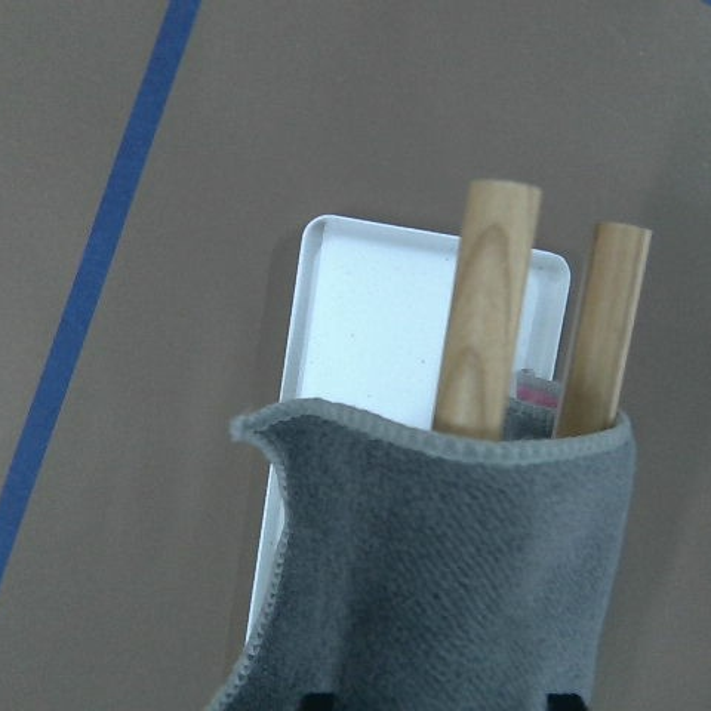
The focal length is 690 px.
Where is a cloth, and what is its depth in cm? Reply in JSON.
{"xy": [445, 571], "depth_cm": 13.8}
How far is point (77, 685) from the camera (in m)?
0.27
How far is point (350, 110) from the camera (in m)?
0.26
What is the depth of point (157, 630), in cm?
27.0
